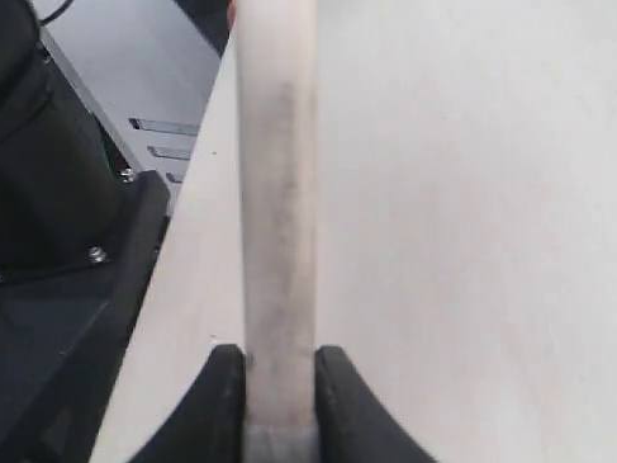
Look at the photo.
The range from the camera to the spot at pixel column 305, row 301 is 8.7 cm.
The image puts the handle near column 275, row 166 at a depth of 8.1 cm.
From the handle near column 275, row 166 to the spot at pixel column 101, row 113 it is 136.2 cm.
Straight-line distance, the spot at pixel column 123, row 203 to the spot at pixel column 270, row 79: 32.6 cm.
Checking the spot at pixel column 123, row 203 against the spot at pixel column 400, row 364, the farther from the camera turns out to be the spot at pixel column 123, row 203.
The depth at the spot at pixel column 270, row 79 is 7.8 cm.
